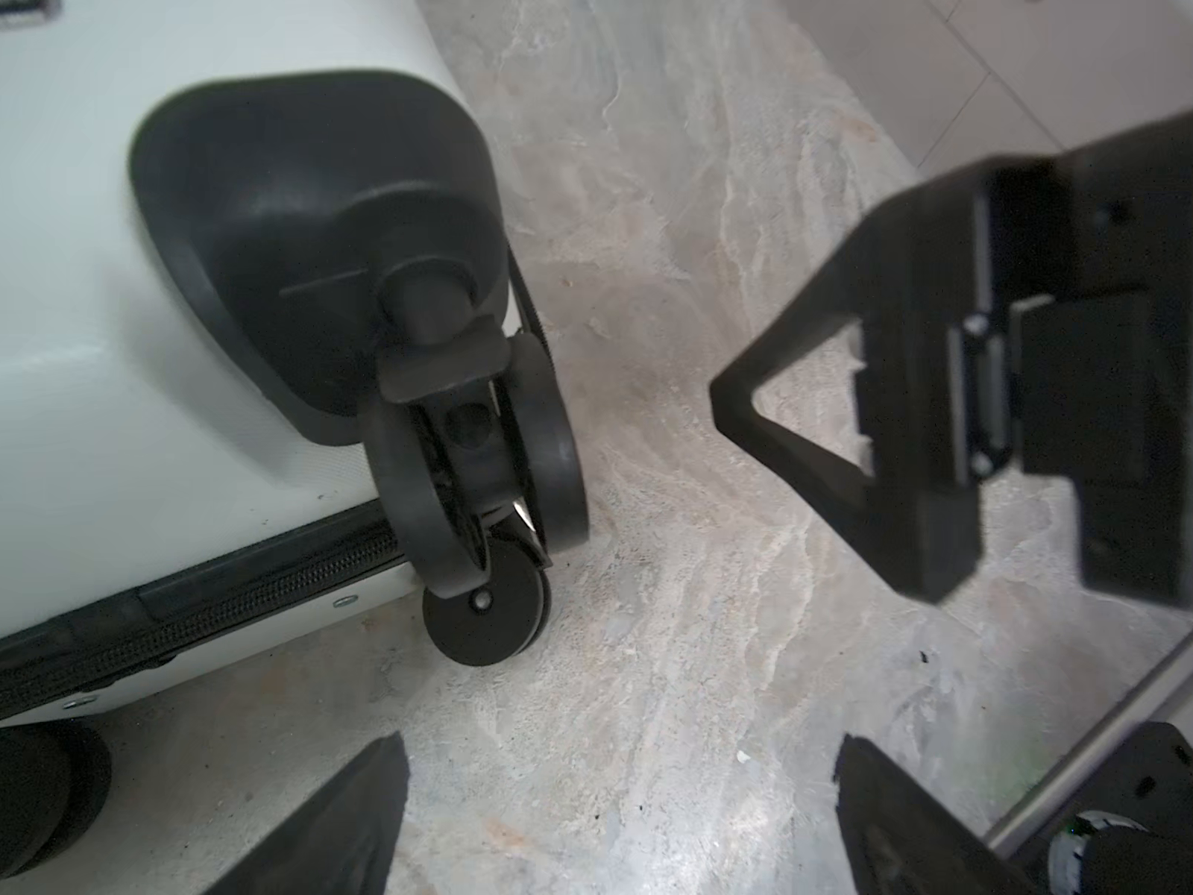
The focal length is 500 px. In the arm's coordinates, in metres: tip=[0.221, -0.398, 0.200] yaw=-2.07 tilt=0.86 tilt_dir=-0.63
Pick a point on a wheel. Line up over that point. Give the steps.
Wheel: at (481, 626)
Going straight down, the gripper lands at: (562, 716)
Gap right in the picture ≈ -0.044 m
Gap up in the picture ≈ 0.042 m
Picture right, in the arm's axes = (cos(yaw), sin(yaw)) = (cos(-2.07), sin(-2.07)) = (-0.479, -0.878)
Picture up, in the arm's axes = (-sin(yaw), cos(yaw)) = (0.878, -0.479)
Move = gap right × picture right + gap up × picture up = -0.044 × (-0.479, -0.878) + 0.042 × (0.878, -0.479) = (0.058, 0.019) m
New position = tip + move = (0.221, -0.398) + (0.058, 0.019) = (0.279, -0.379) m
Distance to move = √(0.058² + 0.019²) = 0.061 m
Already lined up (within 0.02 m)? 0.061 ≥ 0.02, so no
